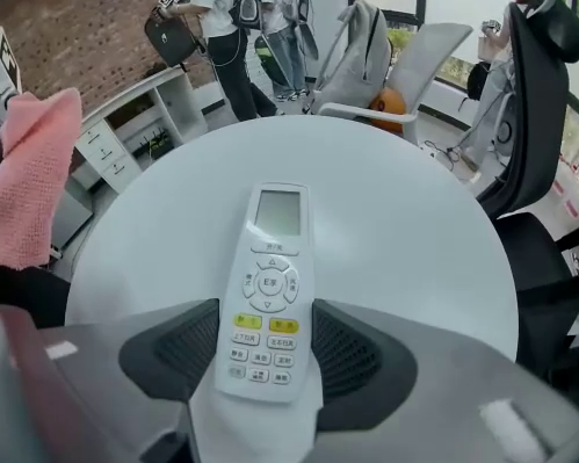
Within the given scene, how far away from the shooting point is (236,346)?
0.319ft

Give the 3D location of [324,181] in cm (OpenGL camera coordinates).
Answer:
(3.6, 5.1, -17.5)

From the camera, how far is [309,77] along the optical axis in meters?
2.057

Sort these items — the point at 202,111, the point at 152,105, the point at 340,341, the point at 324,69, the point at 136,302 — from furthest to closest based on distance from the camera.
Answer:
1. the point at 202,111
2. the point at 152,105
3. the point at 324,69
4. the point at 136,302
5. the point at 340,341

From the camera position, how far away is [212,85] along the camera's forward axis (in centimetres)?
176.0

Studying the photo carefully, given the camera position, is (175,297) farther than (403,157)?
No

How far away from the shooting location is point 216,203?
0.559 ft

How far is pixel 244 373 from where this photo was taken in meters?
0.091

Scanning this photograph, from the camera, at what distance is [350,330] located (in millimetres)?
76

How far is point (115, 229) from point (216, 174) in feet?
0.505

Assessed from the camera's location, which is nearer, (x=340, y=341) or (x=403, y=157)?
(x=340, y=341)

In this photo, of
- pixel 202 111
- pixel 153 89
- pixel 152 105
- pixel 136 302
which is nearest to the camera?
pixel 136 302

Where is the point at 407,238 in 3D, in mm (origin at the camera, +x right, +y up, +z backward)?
(101, -7, -139)

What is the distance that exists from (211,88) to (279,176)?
104.20 inches

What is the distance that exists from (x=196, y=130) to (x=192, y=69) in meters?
0.891

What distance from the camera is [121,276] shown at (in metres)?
0.133

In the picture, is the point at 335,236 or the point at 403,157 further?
the point at 403,157

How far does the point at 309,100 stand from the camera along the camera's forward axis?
0.586 m

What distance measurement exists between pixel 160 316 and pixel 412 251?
0.588ft

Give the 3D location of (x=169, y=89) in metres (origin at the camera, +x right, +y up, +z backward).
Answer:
(-1.173, 1.421, -1.196)

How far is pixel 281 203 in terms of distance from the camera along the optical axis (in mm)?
128

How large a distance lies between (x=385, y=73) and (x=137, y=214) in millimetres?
766

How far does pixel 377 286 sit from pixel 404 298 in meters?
0.023
